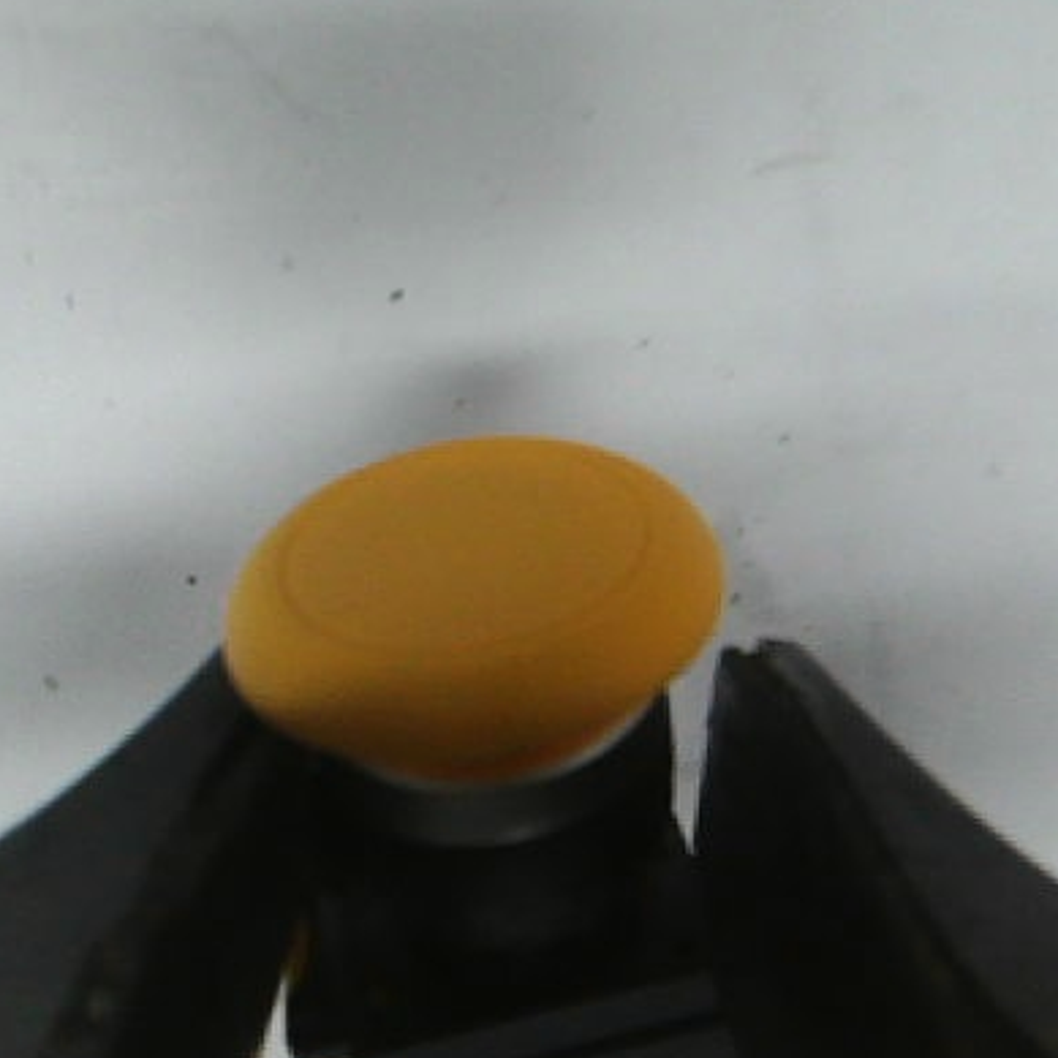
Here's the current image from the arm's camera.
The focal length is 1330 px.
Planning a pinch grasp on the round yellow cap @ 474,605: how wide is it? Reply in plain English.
A gripper closing on the round yellow cap @ 474,605 needs an opening of about 3.8 cm.
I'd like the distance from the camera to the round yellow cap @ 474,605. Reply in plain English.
Relative to the camera, the round yellow cap @ 474,605 sits at a depth of 10.1 cm.
